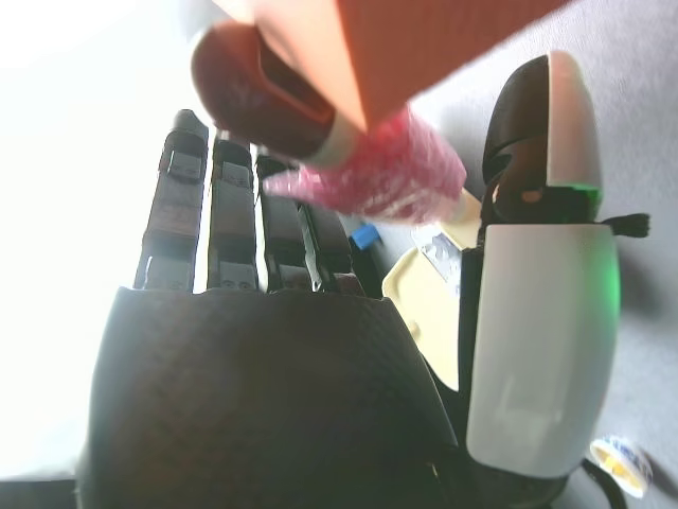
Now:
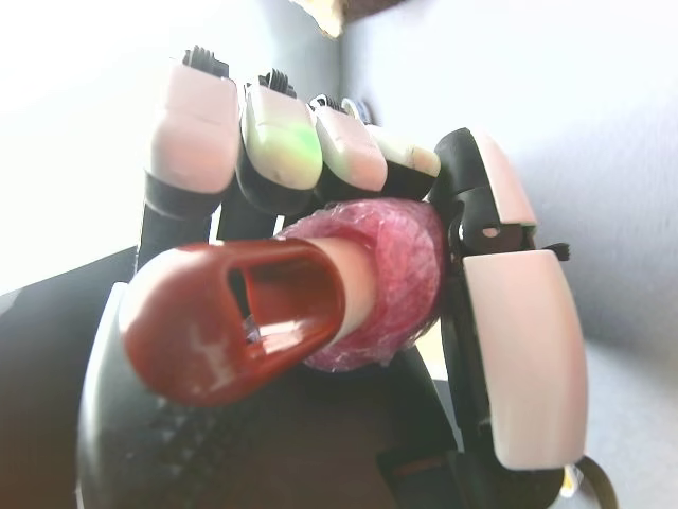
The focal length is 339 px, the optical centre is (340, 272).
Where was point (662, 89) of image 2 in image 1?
[491, 69]
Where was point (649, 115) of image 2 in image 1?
[496, 91]
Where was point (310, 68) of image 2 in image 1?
hidden
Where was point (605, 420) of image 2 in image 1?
[636, 391]
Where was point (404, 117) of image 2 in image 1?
hidden
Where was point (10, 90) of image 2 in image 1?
[99, 229]
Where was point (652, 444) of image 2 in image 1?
out of view
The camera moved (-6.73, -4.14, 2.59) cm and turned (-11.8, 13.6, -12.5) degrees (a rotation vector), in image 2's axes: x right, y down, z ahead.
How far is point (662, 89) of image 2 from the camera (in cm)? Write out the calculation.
Same point in image 1: (491, 69)
Lens distortion: too large to triangulate
Depth: about 12.2 cm
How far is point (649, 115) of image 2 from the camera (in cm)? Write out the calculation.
Same point in image 1: (496, 91)
Lens distortion: too large to triangulate
Depth: about 12.9 cm
